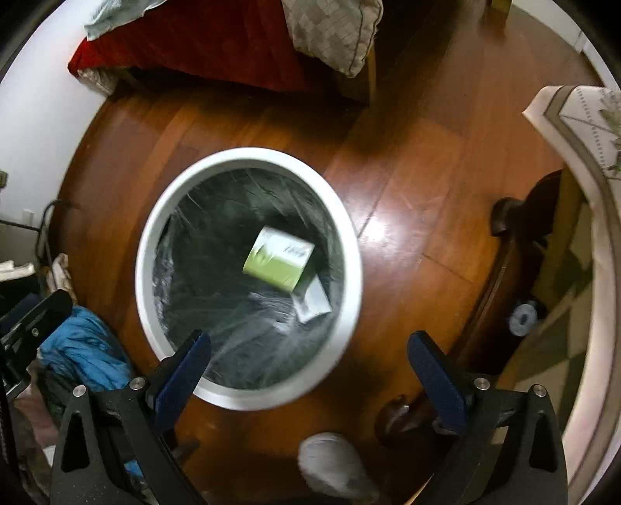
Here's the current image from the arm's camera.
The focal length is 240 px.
distance camera to the spot at pixel (x=407, y=95): 17 inches.
the spot at pixel (x=439, y=171) depth value: 16 inches.
the spot at pixel (x=147, y=232) to the spot at pixel (x=338, y=432) straight line: 19 inches.
real distance the spot at pixel (x=408, y=184) to the spot at pixel (x=439, y=171): 3 inches.
shallower of the spot at pixel (x=147, y=232) and the spot at pixel (x=338, y=432): The spot at pixel (x=147, y=232).
the spot at pixel (x=329, y=77) ↔ the spot at pixel (x=108, y=270) distance: 35 inches.
distance from camera to the spot at pixel (x=108, y=270): 24 inches.
the spot at pixel (x=408, y=184) depth (from camera): 17 inches.
